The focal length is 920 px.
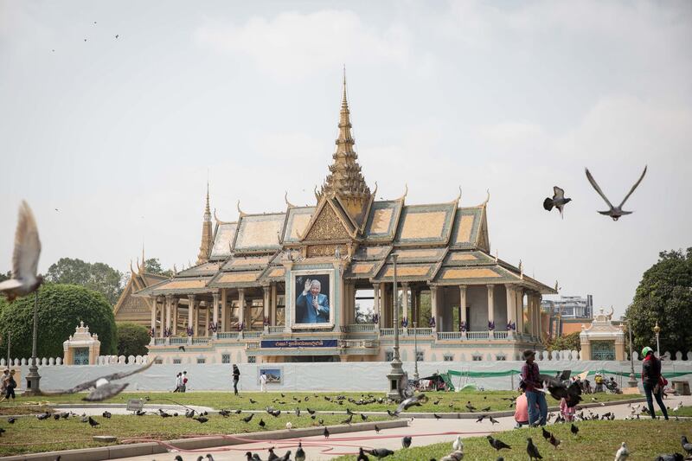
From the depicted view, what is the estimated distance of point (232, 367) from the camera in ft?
160

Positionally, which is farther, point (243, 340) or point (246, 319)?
point (246, 319)

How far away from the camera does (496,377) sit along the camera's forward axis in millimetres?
43156

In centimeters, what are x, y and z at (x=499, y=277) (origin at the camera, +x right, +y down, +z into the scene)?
(949, 289, 5709)

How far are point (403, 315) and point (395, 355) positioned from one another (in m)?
27.0

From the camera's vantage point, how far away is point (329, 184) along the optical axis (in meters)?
68.8

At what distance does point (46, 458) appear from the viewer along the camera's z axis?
551 inches

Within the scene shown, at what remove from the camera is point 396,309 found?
36.6 meters

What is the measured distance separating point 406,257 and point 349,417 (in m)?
40.3

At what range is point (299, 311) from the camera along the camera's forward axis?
2391 inches

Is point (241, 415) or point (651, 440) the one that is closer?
point (651, 440)

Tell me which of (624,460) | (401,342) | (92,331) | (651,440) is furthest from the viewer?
(92,331)

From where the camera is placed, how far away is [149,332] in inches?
2980

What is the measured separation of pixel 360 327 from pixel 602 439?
4570cm

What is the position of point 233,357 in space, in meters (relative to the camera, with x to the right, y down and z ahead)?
(-7.57, 8.59, 62.38)

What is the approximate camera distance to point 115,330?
73812 mm

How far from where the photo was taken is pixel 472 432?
766 inches

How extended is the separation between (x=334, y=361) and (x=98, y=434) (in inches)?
1688

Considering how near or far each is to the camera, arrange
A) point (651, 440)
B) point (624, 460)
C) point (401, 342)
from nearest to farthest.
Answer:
1. point (624, 460)
2. point (651, 440)
3. point (401, 342)

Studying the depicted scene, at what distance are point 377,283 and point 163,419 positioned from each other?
38881 mm

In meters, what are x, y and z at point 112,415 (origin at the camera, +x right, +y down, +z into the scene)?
(-6.10, 4.82, 24.06)

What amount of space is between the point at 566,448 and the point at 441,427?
7706mm

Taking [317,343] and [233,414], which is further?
[317,343]
